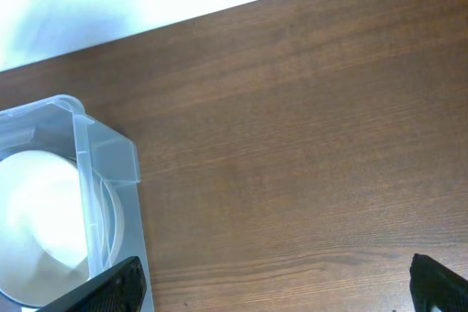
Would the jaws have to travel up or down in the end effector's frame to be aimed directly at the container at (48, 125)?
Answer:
down
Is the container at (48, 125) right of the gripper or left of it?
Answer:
left
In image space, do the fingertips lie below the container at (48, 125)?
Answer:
yes
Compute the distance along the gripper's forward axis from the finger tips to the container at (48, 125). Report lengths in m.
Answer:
0.294 m
